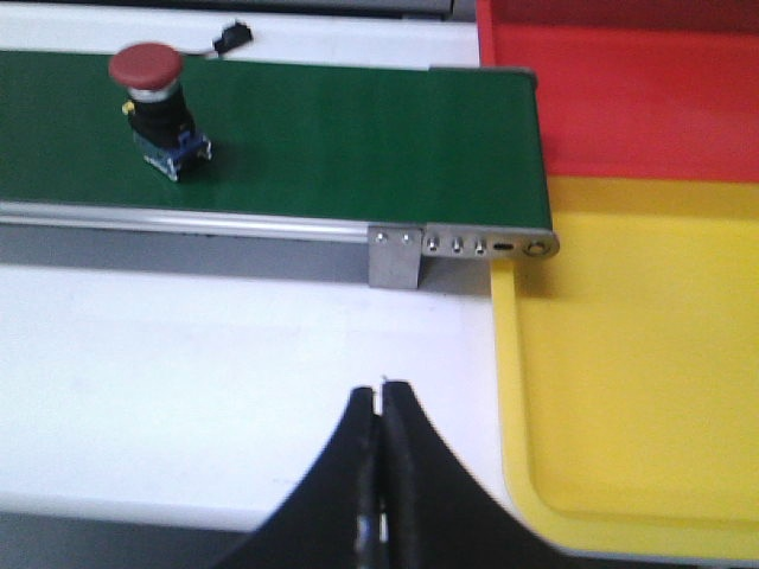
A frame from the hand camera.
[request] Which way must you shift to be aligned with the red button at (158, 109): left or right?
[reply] Left.
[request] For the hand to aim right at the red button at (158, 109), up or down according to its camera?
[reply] Up.
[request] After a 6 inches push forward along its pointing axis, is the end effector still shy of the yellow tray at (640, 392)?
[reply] Yes.
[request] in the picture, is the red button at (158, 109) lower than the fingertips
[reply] No.
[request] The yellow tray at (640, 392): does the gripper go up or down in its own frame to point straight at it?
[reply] Down.
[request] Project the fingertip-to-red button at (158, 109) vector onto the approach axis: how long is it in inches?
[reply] Approx. 9.6 inches.
